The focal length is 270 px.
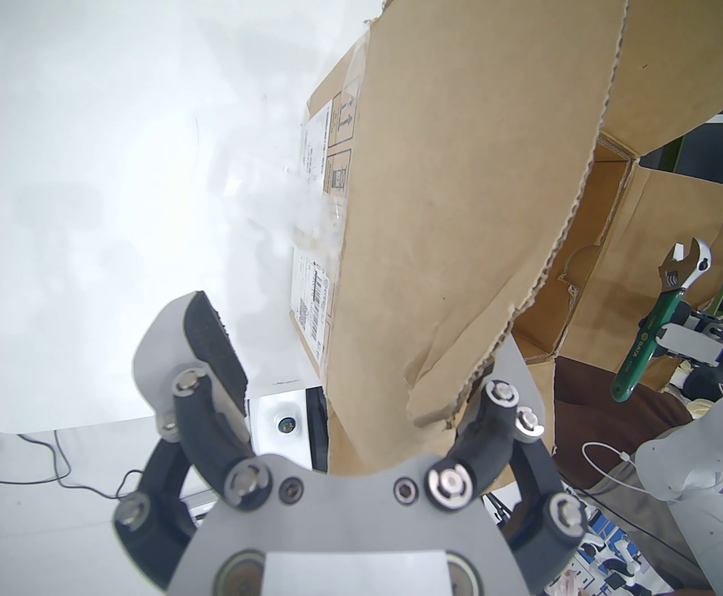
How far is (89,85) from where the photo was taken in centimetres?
20.6

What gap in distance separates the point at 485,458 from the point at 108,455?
1336mm

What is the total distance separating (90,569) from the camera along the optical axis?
102.0cm

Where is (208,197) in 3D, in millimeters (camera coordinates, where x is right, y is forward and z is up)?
(-147, 273, 107)

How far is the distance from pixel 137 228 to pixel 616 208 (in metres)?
0.492

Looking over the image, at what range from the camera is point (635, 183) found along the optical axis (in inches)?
10.18

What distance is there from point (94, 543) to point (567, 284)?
183.0cm

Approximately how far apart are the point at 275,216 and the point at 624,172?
0.373 metres

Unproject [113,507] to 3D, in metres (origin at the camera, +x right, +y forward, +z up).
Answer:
(-0.945, 0.975, -0.820)

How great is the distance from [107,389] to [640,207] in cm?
62.6

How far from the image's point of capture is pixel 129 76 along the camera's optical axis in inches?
8.47

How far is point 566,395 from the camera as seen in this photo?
2.672 feet

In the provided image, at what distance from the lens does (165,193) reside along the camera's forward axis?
25.7 centimetres

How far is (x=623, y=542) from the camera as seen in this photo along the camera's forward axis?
1.352 m

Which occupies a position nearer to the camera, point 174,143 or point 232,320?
point 174,143

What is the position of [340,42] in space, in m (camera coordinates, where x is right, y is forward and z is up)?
(-0.011, 0.266, 0.270)

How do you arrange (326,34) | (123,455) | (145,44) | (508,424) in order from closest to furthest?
(508,424) → (145,44) → (326,34) → (123,455)

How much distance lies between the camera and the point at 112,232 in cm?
25.1

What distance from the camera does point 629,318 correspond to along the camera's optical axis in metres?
0.298

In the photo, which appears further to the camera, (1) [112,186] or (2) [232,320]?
(2) [232,320]

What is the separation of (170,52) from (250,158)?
0.107 m

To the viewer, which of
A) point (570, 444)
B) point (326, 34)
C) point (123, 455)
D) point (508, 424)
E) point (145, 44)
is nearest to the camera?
point (508, 424)

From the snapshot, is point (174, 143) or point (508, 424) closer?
point (508, 424)
